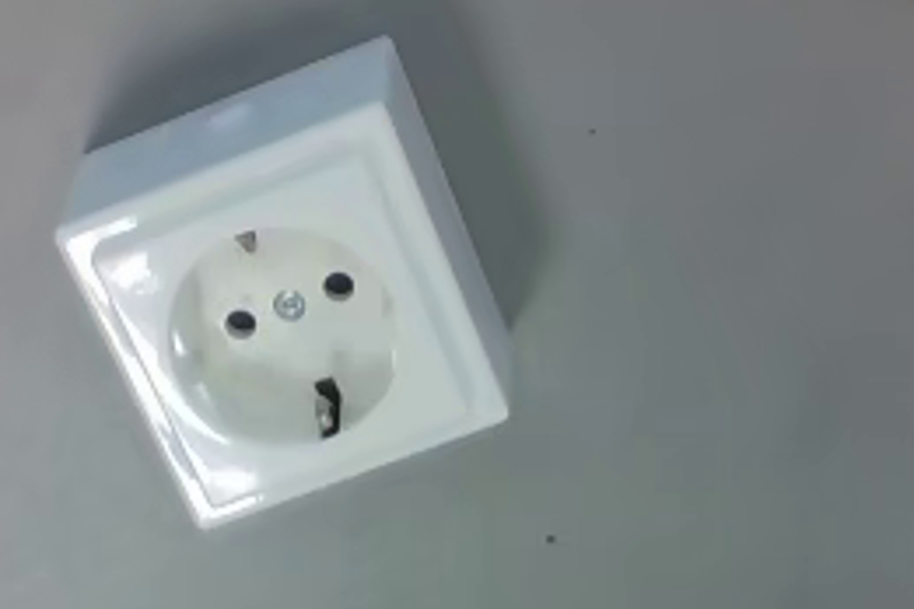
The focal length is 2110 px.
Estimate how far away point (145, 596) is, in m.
0.438
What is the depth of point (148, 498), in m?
0.428
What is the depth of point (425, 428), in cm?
37.0
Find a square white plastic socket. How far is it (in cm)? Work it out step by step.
Pixel: (271, 257)
Opposite edges: (210, 105), (359, 475)
Size in pixels = √((359 − 210)² + (475 − 105)²) = 399 px
True size ≈ 7.3 cm
Distance = focal length × true size ÷ size in pixels = 2110 × 7.3 ÷ 399 = 38.6 cm
